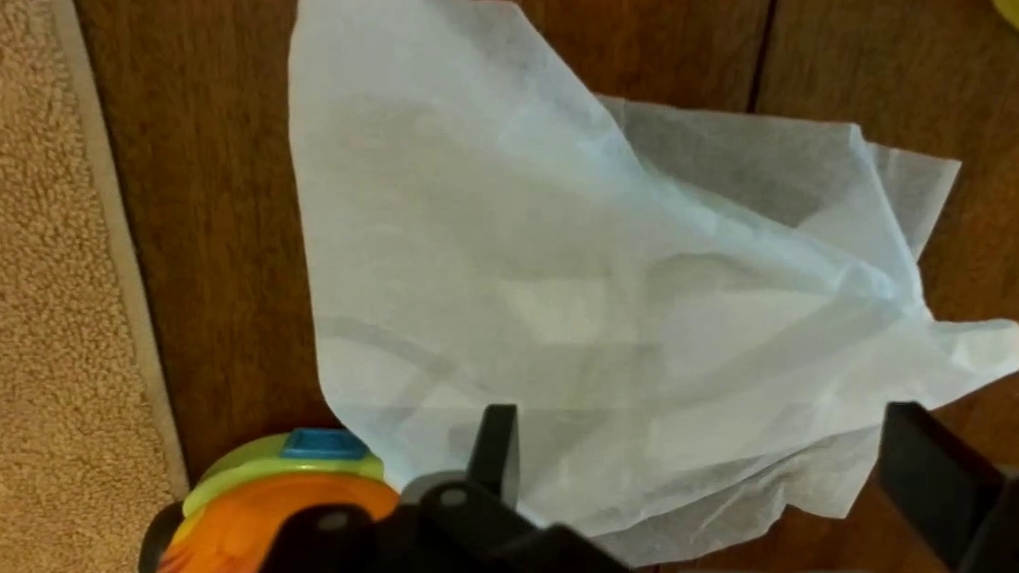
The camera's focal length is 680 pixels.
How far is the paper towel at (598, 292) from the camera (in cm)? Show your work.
Real size ~ 19.0 cm
Edges: (298, 194), (940, 405)
Apparent size = sqrt((940 - 298)**2 + (405 - 194)**2) = 676 px
Distance from the camera = focal length * real size / apparent size = 680 * 19.0 / 676 = 19.1 cm
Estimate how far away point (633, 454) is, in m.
0.22
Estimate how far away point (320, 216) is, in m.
0.19
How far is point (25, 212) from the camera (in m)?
0.17
